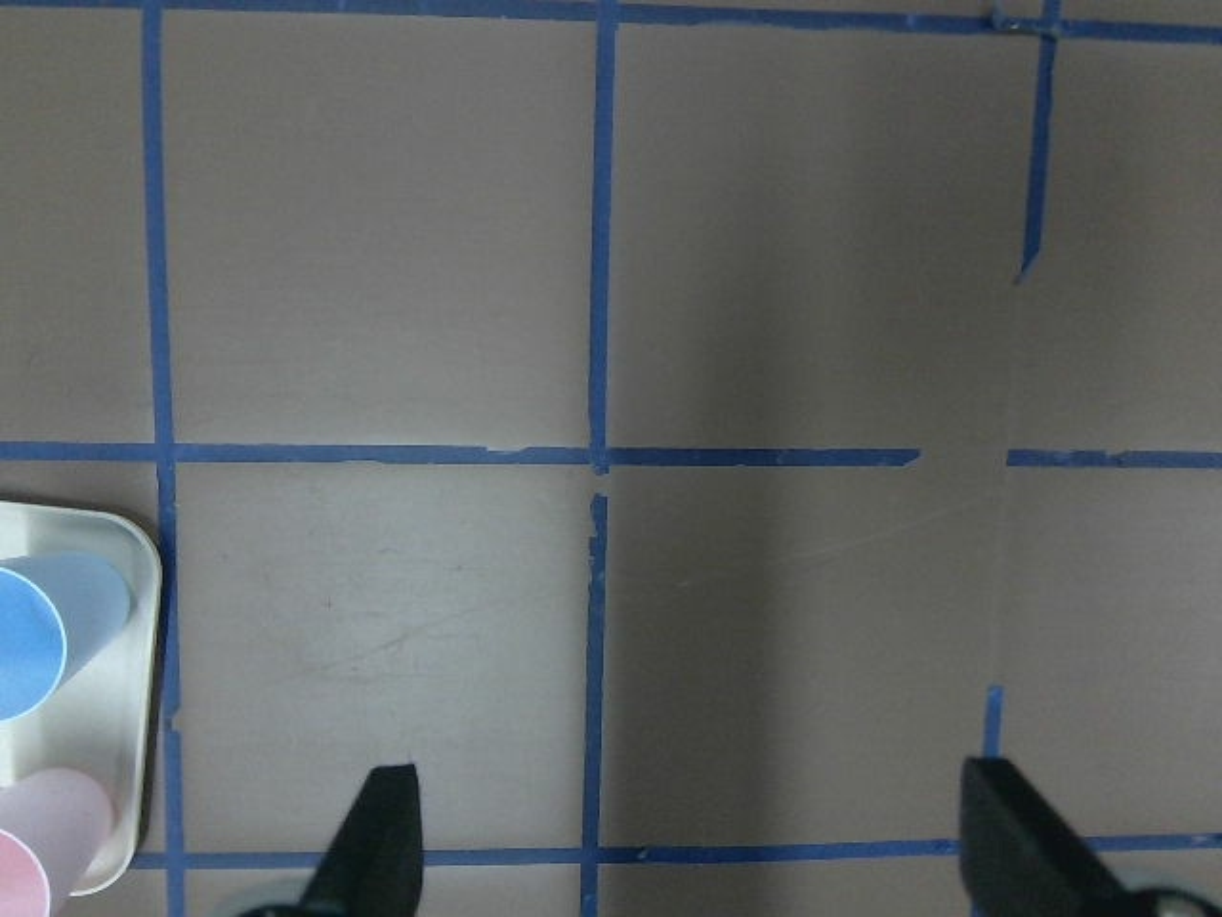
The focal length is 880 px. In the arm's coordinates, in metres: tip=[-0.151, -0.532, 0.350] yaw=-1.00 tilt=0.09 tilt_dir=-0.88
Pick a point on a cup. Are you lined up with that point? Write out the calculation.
Cup: at (65, 602)
Spot straight below the gripper: (582, 504)
Error right in the picture ≈ -0.266 m
Error up in the picture ≈ -0.038 m
Picture right, in the arm's axes = (cos(yaw), sin(yaw)) = (cos(-1.00), sin(-1.00)) = (0.540, -0.841)
Picture up, in the arm's axes = (-sin(yaw), cos(yaw)) = (0.841, 0.540)
Move = error right × picture right + error up × picture up = -0.266 × (0.540, -0.841) + (-0.038) × (0.841, 0.540) = (-0.176, 0.203) m
New position = tip + move = (-0.151, -0.532) + (-0.176, 0.203) = (-0.327, -0.329) m
Distance to move = √((-0.176)² + 0.203²) = 0.269 m
Lined up (within 0.02 m)? 0.269 ≥ 0.02, so no
